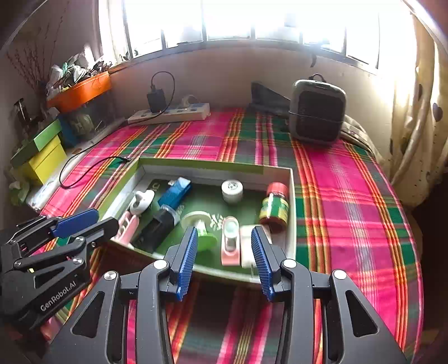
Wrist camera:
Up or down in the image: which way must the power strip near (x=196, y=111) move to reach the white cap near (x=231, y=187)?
down
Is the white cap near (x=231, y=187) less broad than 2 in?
yes
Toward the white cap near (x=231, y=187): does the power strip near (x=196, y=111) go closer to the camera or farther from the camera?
closer
